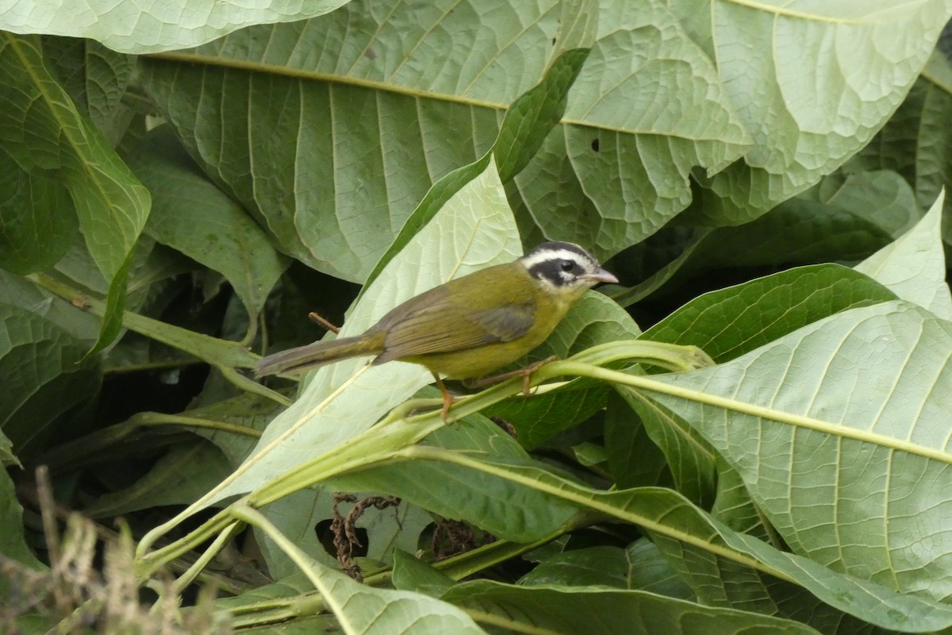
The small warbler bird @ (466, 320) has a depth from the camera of 50.1 cm.
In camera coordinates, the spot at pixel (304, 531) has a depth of 49.2 cm.
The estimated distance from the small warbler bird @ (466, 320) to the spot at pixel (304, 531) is 8.9 cm.
